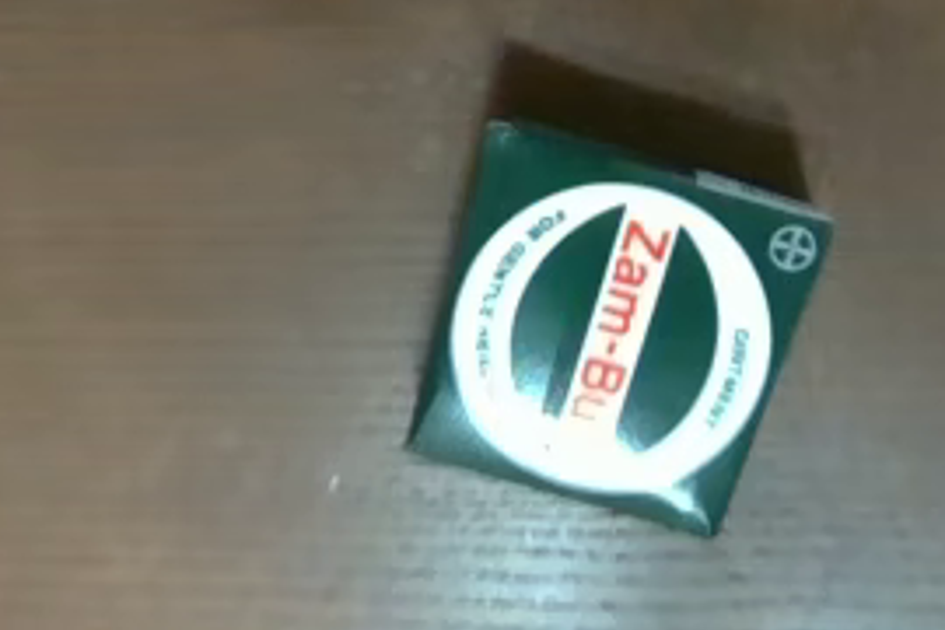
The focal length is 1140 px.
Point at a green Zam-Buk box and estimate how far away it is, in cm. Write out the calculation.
Pixel: (638, 267)
Edge pixels: (569, 492), (662, 169)
Size in the image = sqrt((662 - 569)^2 + (492 - 169)^2) = 336 px
True size: about 6.0 cm
Depth = focal length * true size / size in the image = 1140 * 6.0 / 336 = 20.4 cm
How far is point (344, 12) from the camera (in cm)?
21.3
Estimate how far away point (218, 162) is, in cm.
22.2
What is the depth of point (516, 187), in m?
0.20
